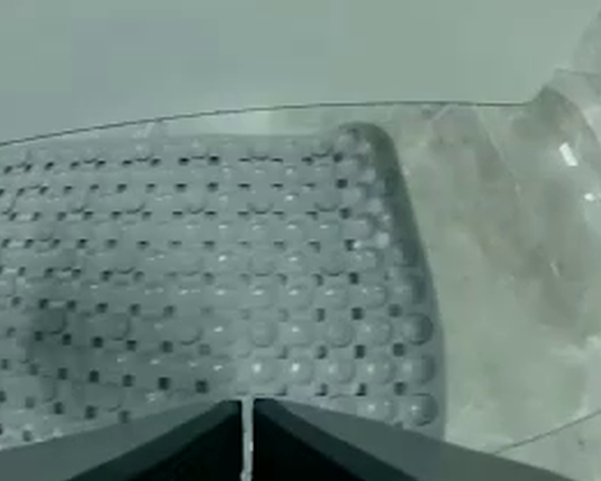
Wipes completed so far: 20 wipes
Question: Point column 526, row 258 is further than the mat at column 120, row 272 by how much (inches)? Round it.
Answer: ~2in

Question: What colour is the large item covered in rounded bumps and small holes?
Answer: Greenish grey

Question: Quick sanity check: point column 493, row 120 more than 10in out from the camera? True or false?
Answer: true

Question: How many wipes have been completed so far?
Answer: 20 wipes

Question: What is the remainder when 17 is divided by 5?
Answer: The remainder is 2.

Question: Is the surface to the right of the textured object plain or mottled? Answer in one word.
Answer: Mottled

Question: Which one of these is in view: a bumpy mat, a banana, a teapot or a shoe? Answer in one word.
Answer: Mat

